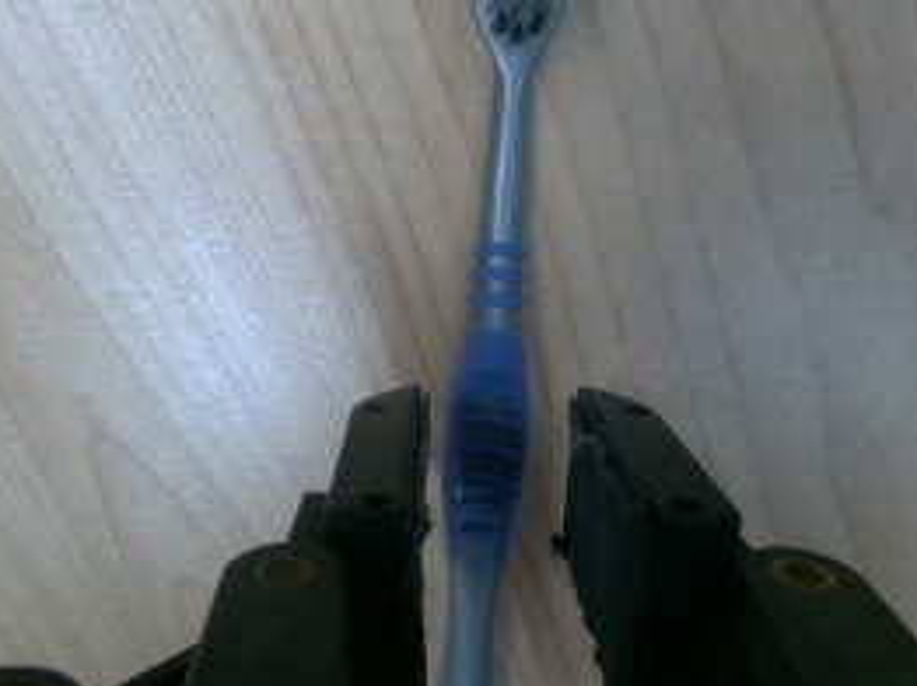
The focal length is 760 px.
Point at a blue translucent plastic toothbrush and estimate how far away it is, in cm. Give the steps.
Pixel: (491, 439)
Endpoints: (445, 416), (525, 422)
Size in pixels = sqrt((525 - 445)^2 + (422 - 416)^2) = 80 px
True size ≈ 1.1 cm
Depth = focal length * true size / size in pixels = 760 * 1.1 / 80 = 10.5 cm
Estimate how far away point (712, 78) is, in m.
0.109
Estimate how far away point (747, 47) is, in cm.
10.8
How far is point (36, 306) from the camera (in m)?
0.120
